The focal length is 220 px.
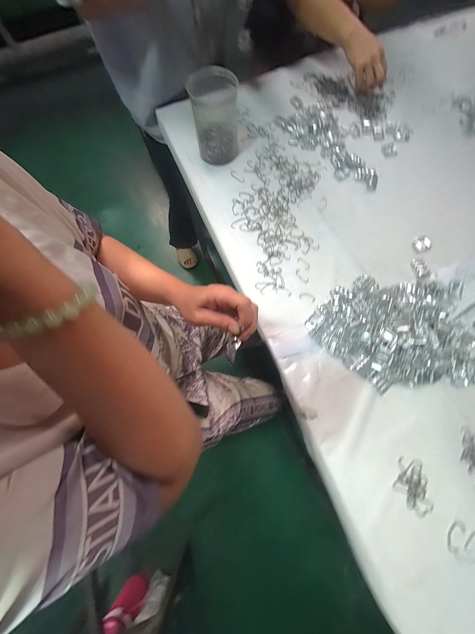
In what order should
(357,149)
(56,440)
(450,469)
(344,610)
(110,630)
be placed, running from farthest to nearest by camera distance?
(344,610) > (110,630) > (357,149) > (450,469) > (56,440)

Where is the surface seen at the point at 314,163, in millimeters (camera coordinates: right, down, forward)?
(191, -381, 538)

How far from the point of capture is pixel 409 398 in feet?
1.27

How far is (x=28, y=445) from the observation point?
0.15 metres

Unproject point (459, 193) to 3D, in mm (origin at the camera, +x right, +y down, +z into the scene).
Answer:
(507, -282, 494)

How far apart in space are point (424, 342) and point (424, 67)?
84.8cm

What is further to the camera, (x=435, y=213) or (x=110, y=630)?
(x=110, y=630)

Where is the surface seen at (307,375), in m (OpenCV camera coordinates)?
(0.130, 0.109, 0.401)

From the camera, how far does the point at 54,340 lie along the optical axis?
111 mm

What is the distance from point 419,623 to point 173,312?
2.055 ft

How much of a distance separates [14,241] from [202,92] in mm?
588

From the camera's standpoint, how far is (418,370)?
0.39 metres

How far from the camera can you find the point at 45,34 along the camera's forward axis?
1.55m

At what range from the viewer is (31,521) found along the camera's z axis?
0.13 metres

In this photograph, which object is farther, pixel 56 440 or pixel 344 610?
pixel 344 610

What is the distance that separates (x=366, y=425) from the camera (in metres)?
0.38

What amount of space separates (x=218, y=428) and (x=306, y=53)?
1060 millimetres

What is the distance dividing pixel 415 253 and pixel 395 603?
0.59 metres

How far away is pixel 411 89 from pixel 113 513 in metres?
1.08

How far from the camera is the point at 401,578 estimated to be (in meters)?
0.32

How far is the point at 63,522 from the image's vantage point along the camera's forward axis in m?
0.13

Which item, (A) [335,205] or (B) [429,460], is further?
(A) [335,205]

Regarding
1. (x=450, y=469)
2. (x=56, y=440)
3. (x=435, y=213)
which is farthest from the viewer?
(x=435, y=213)
